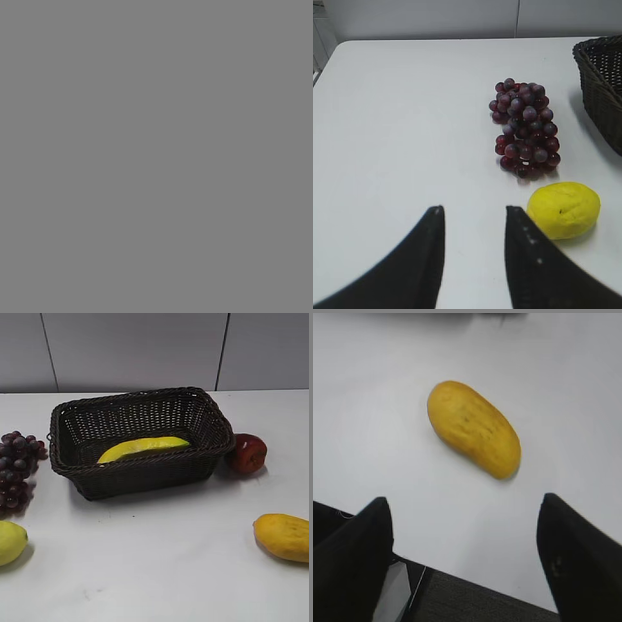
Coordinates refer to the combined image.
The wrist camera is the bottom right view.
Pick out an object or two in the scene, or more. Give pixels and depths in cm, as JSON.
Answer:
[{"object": "orange-yellow mango", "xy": [474, 429], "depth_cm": 29.4}]

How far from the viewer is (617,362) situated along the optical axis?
1.171ft

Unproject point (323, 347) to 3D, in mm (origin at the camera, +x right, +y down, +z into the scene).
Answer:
(-156, -130, 342)

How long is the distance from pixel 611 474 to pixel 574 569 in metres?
0.291

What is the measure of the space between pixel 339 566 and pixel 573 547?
6.1 centimetres

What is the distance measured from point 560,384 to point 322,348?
26.4 cm

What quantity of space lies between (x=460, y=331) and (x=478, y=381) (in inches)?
2.35

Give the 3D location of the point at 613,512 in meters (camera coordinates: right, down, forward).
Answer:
(0.160, 0.049, 0.347)

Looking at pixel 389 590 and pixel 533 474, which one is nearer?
pixel 533 474

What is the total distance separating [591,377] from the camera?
0.355 m

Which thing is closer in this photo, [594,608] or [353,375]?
[594,608]

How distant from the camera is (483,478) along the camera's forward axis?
0.342 meters

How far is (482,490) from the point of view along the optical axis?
341 millimetres

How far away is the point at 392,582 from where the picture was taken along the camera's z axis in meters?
0.839

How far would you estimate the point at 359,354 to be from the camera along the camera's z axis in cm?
34.3

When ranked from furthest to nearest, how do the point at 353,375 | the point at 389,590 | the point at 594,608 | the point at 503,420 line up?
the point at 389,590 > the point at 353,375 > the point at 503,420 > the point at 594,608

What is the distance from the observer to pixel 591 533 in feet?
0.298

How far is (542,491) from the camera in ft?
1.131
